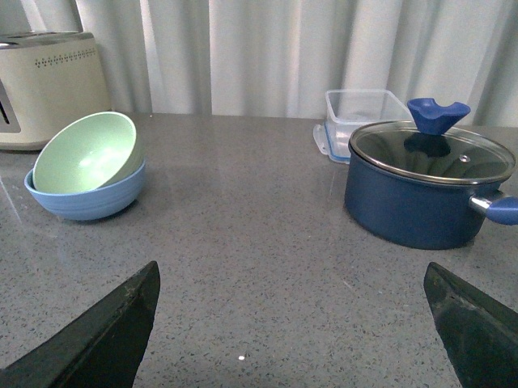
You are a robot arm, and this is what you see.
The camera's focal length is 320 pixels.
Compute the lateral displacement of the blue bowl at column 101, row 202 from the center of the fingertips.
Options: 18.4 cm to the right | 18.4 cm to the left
18.4 cm to the left
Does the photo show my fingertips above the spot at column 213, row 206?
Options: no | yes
no
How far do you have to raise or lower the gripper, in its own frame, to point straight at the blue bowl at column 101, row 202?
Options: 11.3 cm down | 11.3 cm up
11.3 cm down
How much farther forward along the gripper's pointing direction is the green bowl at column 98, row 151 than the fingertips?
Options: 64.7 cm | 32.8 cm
32.8 cm
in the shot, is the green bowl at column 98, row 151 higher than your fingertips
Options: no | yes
yes
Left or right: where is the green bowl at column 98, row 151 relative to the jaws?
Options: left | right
left
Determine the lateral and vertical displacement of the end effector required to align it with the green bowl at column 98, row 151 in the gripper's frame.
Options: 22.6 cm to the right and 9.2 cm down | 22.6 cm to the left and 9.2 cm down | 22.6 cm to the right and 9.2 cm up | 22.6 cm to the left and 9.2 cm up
22.6 cm to the left and 9.2 cm down
